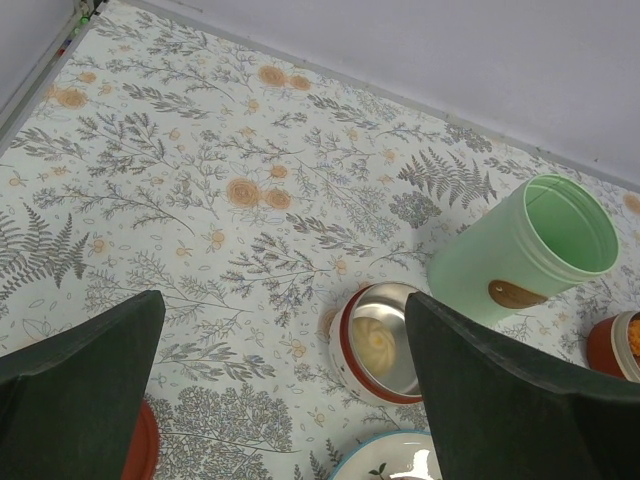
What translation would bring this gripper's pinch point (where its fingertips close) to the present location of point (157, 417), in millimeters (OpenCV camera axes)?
(-125, 130, 203)

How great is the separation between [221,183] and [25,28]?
292mm

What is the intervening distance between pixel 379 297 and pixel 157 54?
1.361 ft

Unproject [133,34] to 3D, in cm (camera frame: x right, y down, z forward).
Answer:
(-24.4, -26.8, 54.4)

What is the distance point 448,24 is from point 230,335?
48.3 centimetres

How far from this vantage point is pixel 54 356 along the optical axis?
0.083 meters

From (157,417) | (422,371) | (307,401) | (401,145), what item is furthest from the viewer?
(401,145)

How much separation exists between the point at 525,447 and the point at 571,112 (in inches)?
28.49

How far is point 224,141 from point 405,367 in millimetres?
326

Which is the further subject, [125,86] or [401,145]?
[401,145]

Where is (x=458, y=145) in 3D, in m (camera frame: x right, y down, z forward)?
(0.203, -0.139, 0.650)

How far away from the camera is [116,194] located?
432 mm

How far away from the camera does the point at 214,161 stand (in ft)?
1.617

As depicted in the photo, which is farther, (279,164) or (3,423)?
(279,164)

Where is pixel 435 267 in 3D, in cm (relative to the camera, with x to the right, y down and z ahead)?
(13.2, 3.2, 50.4)

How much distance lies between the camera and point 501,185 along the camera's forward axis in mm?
639

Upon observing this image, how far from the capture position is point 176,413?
358 mm

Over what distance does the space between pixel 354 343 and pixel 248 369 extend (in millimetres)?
101

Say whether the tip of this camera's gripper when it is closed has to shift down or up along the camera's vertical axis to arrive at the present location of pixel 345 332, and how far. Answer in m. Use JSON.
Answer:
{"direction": "down", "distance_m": 0.064}

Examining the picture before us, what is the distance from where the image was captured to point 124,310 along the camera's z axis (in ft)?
0.382

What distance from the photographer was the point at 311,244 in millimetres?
483

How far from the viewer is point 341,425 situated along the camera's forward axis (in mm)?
400

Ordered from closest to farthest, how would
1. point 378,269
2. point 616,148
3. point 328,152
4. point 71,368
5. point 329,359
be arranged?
1. point 71,368
2. point 329,359
3. point 378,269
4. point 328,152
5. point 616,148

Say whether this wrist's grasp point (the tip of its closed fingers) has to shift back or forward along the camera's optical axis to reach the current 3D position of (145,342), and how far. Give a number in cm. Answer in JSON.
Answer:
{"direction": "back", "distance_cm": 2.1}

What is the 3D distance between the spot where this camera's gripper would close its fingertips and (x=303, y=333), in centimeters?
29.1

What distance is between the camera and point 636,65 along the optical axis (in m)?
0.592

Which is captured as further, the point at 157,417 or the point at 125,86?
the point at 125,86
